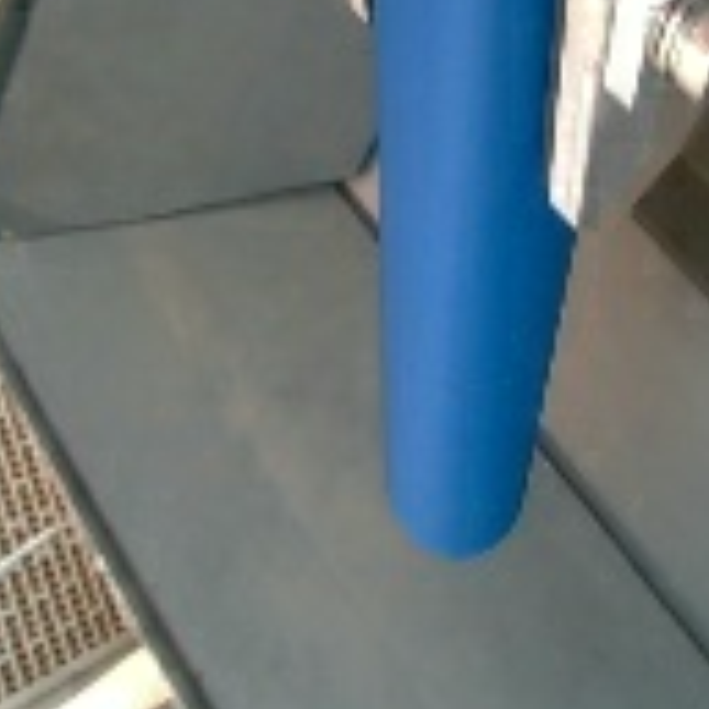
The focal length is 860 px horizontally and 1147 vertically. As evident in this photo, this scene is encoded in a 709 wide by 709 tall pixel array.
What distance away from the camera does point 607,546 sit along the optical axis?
469mm

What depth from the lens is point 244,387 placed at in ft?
1.69

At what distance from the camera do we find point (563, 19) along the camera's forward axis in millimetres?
115

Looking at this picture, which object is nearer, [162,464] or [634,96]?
[634,96]

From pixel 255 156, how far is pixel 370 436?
5.99 inches

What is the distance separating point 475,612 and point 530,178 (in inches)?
13.73

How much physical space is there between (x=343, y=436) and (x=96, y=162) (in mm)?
200

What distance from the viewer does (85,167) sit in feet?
1.78

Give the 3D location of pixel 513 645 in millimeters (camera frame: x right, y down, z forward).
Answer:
(85, 114, 458)

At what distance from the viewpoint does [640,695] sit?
44.4cm

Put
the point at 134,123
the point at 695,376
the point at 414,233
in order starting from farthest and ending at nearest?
1. the point at 134,123
2. the point at 695,376
3. the point at 414,233

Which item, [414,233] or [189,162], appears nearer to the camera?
[414,233]

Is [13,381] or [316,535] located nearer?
[316,535]

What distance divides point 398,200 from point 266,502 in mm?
350

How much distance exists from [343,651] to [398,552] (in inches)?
1.88

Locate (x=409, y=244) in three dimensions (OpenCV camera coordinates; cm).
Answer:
(1.1, -1.6, 16.1)

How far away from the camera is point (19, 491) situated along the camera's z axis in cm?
98.7

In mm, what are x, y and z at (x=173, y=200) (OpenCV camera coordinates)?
(-113, -74, 553)

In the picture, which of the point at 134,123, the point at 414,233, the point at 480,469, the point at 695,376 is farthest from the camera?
the point at 134,123

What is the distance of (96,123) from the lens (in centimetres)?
52.9

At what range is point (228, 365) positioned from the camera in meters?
0.52

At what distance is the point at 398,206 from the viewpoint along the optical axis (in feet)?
0.52

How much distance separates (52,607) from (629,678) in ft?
2.29
